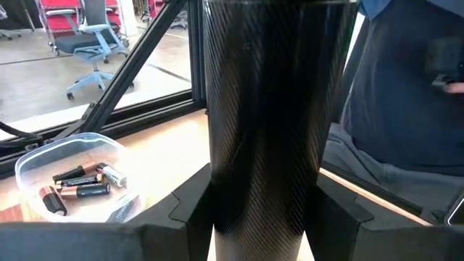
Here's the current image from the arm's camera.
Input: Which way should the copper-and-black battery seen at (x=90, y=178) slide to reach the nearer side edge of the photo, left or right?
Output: left
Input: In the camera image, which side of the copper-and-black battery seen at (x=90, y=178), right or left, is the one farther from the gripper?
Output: left
